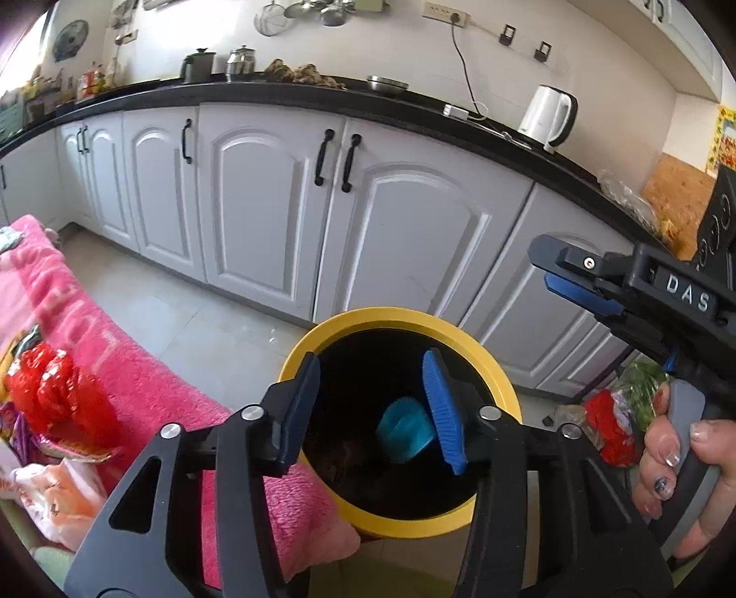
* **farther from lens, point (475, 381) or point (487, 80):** Point (487, 80).
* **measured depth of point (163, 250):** 32.8 inches.
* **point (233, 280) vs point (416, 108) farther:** Point (233, 280).
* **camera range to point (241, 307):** 37.5 inches.
